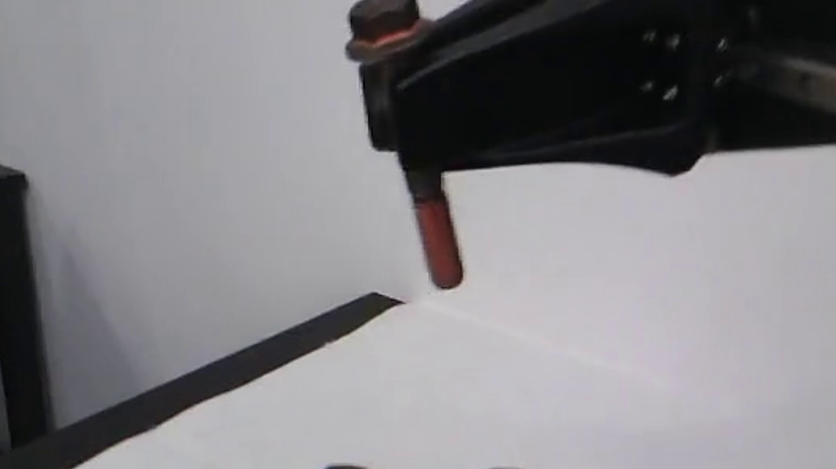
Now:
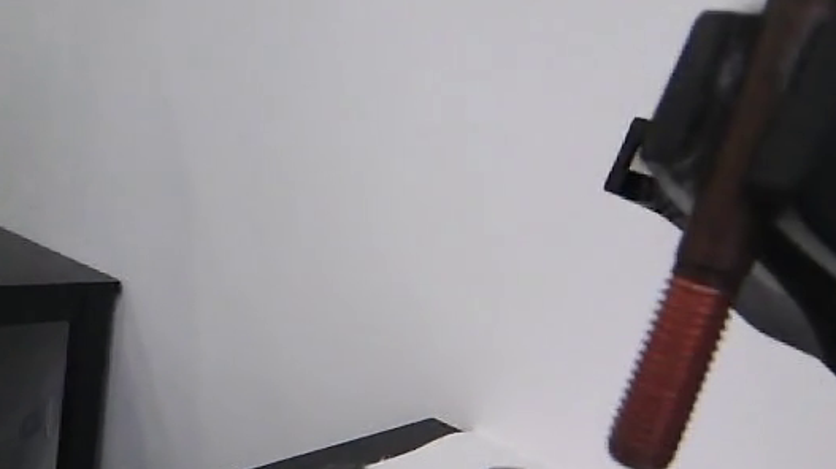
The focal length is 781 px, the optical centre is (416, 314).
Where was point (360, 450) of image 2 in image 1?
[305, 335]
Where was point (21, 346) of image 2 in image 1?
out of view
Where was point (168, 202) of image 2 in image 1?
[61, 85]
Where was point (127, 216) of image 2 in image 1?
[19, 104]
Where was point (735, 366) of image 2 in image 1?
[665, 212]
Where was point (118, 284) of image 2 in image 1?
[22, 177]
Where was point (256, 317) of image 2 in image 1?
[178, 203]
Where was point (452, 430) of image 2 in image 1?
[394, 302]
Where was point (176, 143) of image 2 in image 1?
[57, 17]
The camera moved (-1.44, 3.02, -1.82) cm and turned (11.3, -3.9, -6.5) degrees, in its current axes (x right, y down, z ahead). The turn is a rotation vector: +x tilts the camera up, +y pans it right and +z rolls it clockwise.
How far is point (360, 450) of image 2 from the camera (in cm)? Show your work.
Match in image 1: (305, 335)
Lens distortion: small
With the camera's turn undone = (305, 335) rotated by (-11.3, 3.9, 6.5) degrees = (346, 481)
Disparity in y = 481 − 450 = 31 px
Pixels from centre = 481 − 314 = 167 px
Depth = (focal length × move down − pixels from centre × move ahead) / disparity = (781 × 3.02 − 167 × (-1.82)) / 31 = (2358.62 − (-303.94)) / 31 = 2662.56 / 31 = 85.9 cm
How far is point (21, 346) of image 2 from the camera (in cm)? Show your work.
Match in image 1: out of view, so can't triangulate
Estimated depth ≈ 163.7 cm
